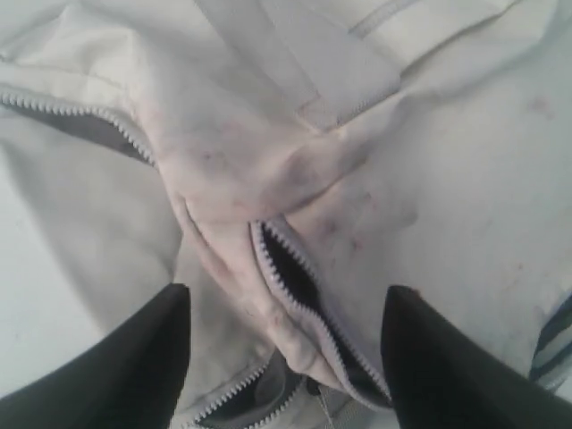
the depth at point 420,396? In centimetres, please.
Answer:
9.4cm
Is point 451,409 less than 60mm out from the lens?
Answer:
no
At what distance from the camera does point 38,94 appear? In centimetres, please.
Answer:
22.1cm
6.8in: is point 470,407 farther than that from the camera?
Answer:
no
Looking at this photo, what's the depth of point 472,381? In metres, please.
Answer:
0.074m
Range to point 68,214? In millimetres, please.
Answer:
230mm
